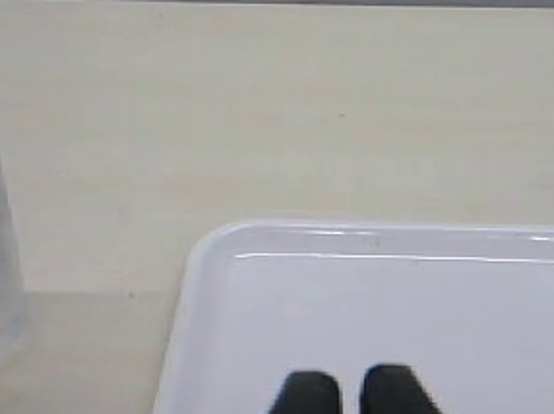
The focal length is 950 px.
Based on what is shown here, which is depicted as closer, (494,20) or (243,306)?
(243,306)

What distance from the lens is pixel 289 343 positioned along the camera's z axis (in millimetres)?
399

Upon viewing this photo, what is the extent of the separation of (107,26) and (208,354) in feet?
1.109

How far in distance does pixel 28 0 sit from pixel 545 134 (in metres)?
0.384

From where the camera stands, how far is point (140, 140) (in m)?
0.537

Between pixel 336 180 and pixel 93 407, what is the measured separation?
18.9cm

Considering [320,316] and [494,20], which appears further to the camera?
[494,20]

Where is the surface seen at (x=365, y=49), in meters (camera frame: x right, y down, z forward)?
(0.059, -0.105, 0.634)

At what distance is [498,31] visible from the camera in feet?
2.157

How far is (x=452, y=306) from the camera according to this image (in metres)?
0.417

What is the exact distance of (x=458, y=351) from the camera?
0.394 m

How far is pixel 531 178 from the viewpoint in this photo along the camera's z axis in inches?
19.84

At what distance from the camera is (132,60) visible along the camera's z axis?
2.038 feet

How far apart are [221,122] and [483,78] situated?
17.2 centimetres

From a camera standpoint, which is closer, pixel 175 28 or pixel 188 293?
pixel 188 293

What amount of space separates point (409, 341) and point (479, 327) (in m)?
0.032

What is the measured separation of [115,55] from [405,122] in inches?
7.90

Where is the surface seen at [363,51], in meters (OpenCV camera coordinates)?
(0.057, -0.103, 0.631)

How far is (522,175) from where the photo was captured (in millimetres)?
508

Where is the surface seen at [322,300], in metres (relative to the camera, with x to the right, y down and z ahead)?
(0.020, 0.042, 0.421)

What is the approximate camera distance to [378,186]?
49.8 cm
